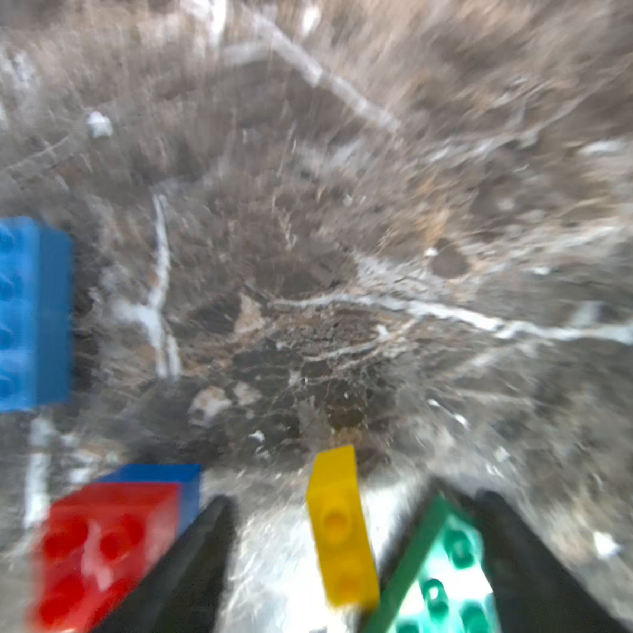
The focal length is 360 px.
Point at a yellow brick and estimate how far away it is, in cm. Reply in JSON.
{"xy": [339, 527], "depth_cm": 10.3}
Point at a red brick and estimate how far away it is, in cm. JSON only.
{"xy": [99, 537], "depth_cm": 10.2}
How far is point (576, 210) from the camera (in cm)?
15.1
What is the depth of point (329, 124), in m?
0.154
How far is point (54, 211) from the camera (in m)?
0.149
